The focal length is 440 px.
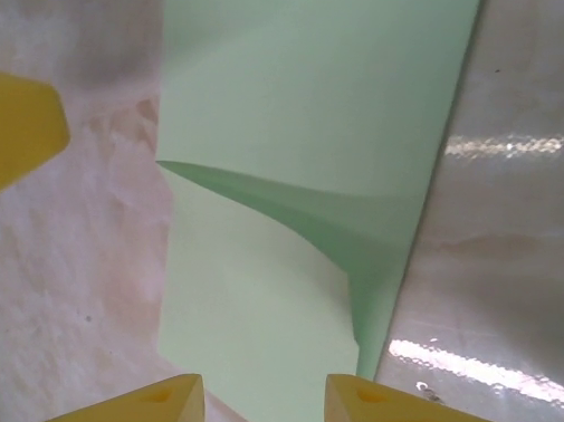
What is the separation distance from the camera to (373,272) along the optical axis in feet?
0.410

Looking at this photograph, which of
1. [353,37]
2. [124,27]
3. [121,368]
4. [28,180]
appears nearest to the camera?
[353,37]

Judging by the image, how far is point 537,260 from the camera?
0.332 feet

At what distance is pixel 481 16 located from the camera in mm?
101

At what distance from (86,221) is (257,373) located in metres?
0.114

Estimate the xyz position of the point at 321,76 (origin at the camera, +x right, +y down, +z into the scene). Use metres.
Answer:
(0.011, -0.038, 0.126)

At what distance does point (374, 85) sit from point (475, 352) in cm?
7.3

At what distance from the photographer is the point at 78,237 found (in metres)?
0.215

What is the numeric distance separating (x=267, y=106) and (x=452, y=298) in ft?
0.253

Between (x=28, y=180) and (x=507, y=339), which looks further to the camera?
(x=28, y=180)

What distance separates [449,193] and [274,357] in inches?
3.23

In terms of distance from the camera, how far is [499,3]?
0.324 ft

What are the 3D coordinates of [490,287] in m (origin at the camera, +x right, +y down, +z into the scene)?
(0.051, 0.019, 0.108)

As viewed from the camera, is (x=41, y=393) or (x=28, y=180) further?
(x=41, y=393)

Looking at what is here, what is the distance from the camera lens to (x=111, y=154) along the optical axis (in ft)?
0.617

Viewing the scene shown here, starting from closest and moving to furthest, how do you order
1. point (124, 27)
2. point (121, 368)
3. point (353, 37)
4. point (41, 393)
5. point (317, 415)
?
point (353, 37)
point (317, 415)
point (124, 27)
point (121, 368)
point (41, 393)

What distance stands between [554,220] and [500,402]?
0.048m

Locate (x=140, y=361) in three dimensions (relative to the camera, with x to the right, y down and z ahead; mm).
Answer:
(-67, 71, 200)

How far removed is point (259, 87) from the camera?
0.139 metres

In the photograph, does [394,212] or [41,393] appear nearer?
[394,212]

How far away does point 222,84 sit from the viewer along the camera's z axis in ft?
0.482

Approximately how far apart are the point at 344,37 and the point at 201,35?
5.4cm

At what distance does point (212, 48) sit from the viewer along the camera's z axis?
147mm
